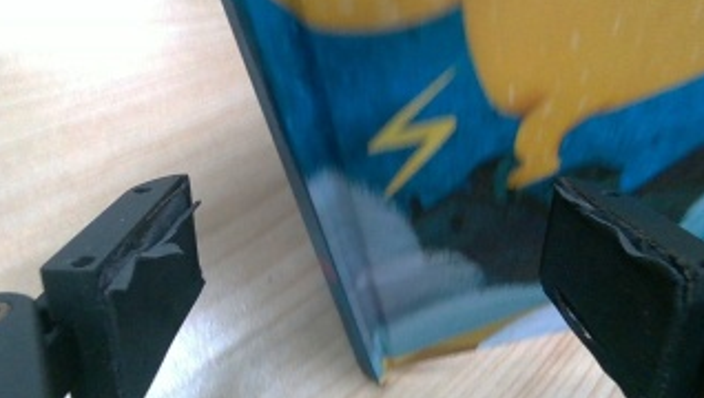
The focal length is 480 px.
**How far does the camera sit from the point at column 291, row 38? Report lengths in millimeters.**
The point at column 291, row 38 sits about 75 millimeters away.

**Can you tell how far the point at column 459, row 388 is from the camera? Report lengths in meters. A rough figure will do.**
About 0.15 meters.

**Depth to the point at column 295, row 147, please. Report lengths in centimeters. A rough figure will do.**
Roughly 8 centimeters from the viewpoint.

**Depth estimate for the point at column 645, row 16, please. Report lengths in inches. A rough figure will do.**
The camera is 3 inches from the point at column 645, row 16.

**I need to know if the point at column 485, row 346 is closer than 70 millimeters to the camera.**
No.

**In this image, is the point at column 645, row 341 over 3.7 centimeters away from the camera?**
Yes.

